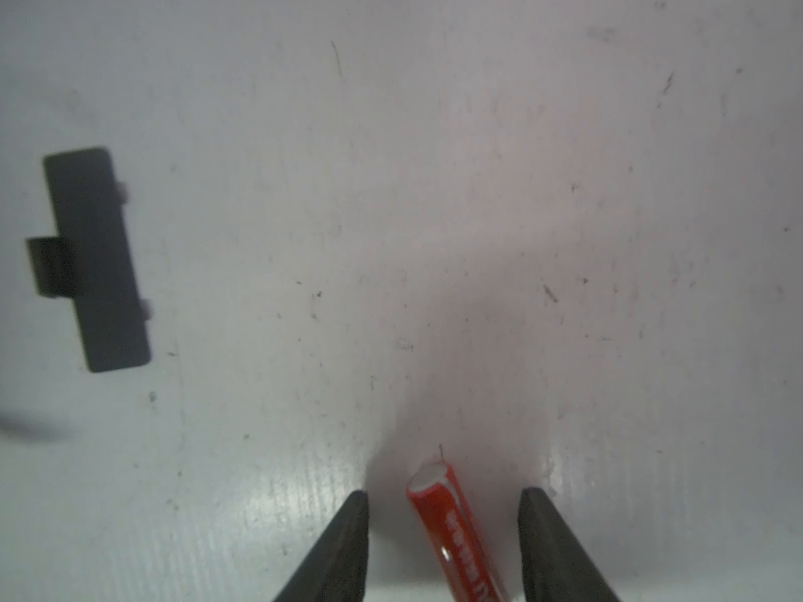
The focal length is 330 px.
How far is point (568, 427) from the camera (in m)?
0.094
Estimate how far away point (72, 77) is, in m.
0.091
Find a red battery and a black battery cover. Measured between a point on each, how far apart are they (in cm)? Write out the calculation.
Red battery: pixel (451, 525), depth ≈ 8.6 cm
Black battery cover: pixel (92, 261), depth ≈ 9.2 cm
Difference across the image ≈ 11.8 cm
Depth difference = 9.2 - 8.6 = 0.6 cm
Straight-line distance = √(difference across the image² + depth difference²) = √(11.8² + 0.6²) = 11.8 cm
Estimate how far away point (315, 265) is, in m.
0.093
